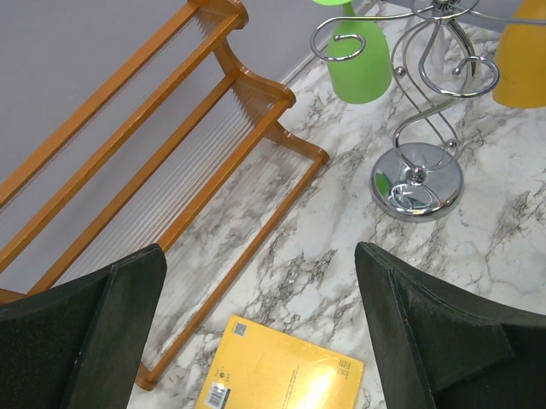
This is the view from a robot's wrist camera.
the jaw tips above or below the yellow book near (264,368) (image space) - above
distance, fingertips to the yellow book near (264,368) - 40 cm
